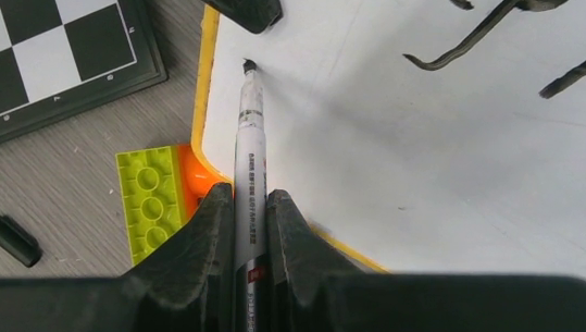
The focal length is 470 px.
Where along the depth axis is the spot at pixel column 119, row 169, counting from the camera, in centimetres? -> 24.7 centimetres
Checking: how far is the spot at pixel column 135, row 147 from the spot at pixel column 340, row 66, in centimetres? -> 16.8 centimetres
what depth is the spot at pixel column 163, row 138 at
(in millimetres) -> 277 millimetres
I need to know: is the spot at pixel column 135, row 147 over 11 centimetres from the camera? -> Yes
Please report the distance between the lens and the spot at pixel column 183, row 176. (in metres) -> 0.255 metres
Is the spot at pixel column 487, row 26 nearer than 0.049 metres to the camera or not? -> No
